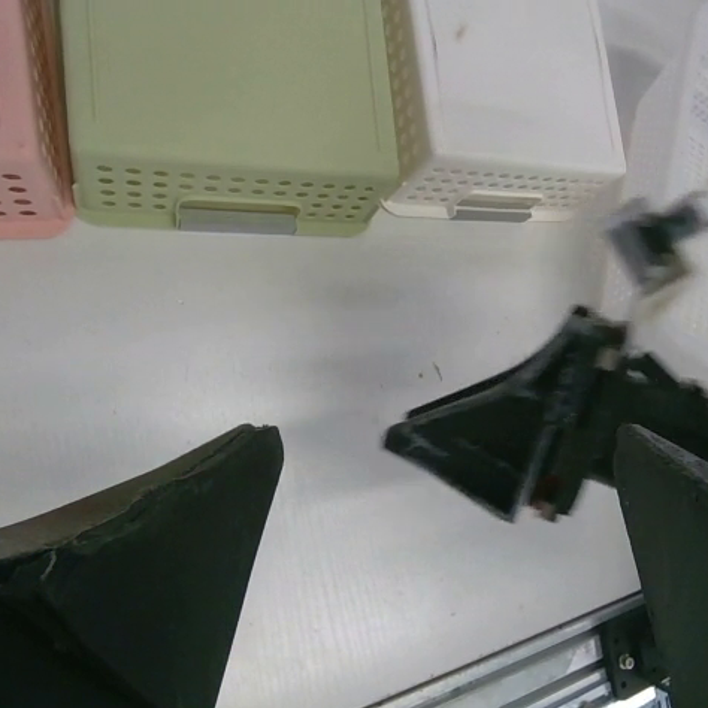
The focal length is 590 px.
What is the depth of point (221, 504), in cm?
11.7
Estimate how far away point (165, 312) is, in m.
0.39
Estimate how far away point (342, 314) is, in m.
0.45
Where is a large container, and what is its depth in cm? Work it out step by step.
Position in the image: (223, 115)
Edge pixels: (69, 118), (392, 118)
Size in the image = 392 - 69 = 323 px
Actual size: about 18.9 cm
Depth = focal length * actual size / size in the image = 590 * 18.9 / 323 = 34.5 cm
